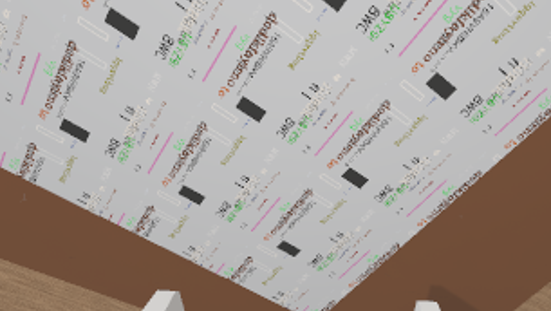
Where along the depth axis is point (x=228, y=62), counting from the camera?
a. 6.7 inches b. 14.4 inches
a. 6.7 inches
i need the depth for point (x=461, y=219)
a. 7.5 inches b. 5.0 inches
a. 7.5 inches
Distance of point (x=73, y=103) from the lens?
a. 12.2 inches b. 19.6 inches c. 7.6 inches
c. 7.6 inches
Now determine: point (x=503, y=98) or point (x=389, y=214), which is farther from the camera?
a. point (x=503, y=98) b. point (x=389, y=214)
b. point (x=389, y=214)
How far off is point (x=326, y=188) from whoever took this picture?
a. 7.6 inches b. 11.6 inches c. 5.0 inches d. 3.3 inches
a. 7.6 inches
Tell me the distance from the viewpoint to point (x=38, y=0).
a. 43.4 inches b. 12.6 inches c. 6.8 inches d. 23.4 inches
c. 6.8 inches
